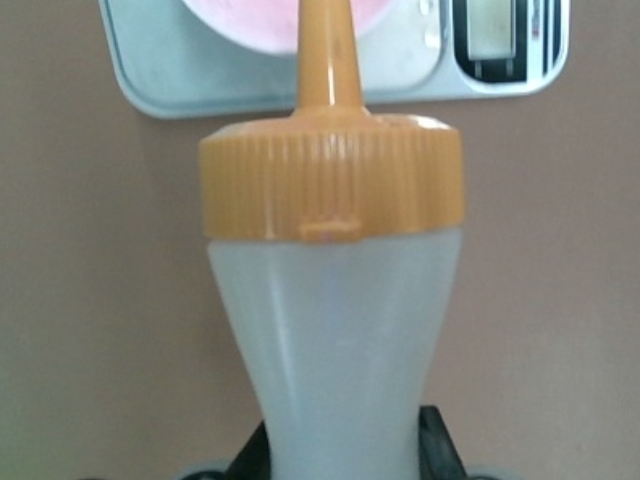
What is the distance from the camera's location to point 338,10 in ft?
0.373

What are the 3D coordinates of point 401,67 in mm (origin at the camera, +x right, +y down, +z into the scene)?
(35, -75, 266)

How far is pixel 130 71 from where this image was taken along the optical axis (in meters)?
0.278

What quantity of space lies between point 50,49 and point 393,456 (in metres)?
0.279

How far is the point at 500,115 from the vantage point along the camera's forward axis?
0.990ft

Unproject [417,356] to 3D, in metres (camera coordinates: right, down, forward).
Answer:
(0.018, 0.021, 0.113)

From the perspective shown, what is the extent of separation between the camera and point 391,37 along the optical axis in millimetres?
261

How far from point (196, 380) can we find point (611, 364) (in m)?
0.245

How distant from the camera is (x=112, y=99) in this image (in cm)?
32.2

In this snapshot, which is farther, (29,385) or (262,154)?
(29,385)

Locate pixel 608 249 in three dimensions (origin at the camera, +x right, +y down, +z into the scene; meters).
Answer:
(0.156, 0.005, 0.323)

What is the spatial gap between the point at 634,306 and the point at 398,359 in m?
0.278

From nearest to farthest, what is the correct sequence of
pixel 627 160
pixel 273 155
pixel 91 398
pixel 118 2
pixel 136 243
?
pixel 273 155
pixel 118 2
pixel 627 160
pixel 136 243
pixel 91 398

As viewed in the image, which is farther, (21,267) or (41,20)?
(21,267)

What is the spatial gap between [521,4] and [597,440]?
0.268 meters

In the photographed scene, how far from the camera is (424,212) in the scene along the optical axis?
0.345 ft

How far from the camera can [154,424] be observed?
1.321ft

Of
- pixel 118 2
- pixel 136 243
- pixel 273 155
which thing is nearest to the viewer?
pixel 273 155

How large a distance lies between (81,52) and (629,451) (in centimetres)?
38.5

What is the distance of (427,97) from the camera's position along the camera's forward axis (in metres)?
0.282

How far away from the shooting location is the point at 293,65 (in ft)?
0.885

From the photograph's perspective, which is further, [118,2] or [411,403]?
[118,2]
